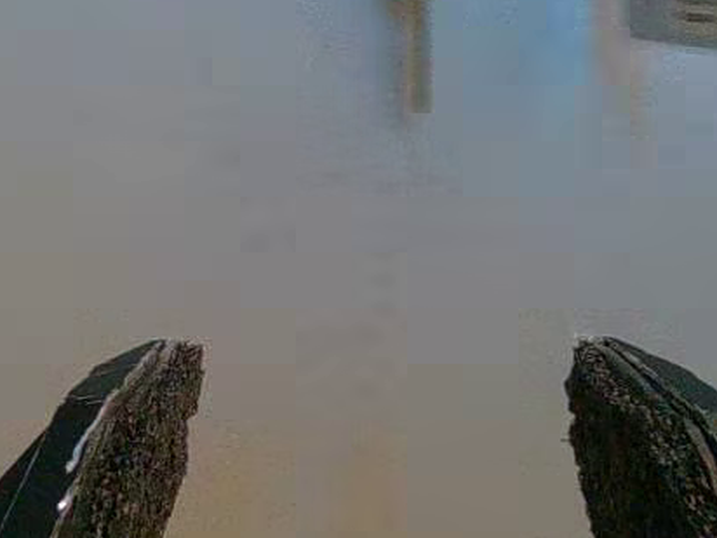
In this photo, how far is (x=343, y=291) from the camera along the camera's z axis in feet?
0.817

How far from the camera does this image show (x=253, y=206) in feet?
0.745

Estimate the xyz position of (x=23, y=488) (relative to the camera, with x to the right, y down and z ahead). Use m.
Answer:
(-0.035, 0.023, 0.072)

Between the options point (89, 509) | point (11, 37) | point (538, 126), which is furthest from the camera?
point (538, 126)

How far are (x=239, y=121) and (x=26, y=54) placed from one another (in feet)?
0.203

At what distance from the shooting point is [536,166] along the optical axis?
0.773 ft

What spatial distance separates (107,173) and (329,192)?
6.9 cm

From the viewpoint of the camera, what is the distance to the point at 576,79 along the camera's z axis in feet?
0.729

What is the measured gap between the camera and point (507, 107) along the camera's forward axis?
22.3cm

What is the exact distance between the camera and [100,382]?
0.288 ft

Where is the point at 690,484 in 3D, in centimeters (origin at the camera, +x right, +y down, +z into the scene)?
(3.6, 2.3, 8.0)

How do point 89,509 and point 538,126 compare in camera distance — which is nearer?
point 89,509

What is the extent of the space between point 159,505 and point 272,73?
0.466 feet

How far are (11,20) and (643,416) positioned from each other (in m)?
0.183

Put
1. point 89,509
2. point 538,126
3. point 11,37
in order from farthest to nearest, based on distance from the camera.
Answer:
1. point 538,126
2. point 11,37
3. point 89,509

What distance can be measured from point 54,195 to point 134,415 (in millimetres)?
150

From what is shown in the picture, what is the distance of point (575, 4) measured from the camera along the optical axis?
21.1cm

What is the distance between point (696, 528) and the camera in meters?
0.077

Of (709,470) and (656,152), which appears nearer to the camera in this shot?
(709,470)

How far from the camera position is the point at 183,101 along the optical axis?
206 mm

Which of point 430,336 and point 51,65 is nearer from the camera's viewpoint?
point 51,65

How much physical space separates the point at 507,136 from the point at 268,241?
8.3cm

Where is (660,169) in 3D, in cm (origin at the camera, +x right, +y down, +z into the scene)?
(9.9, -3.2, 24.4)
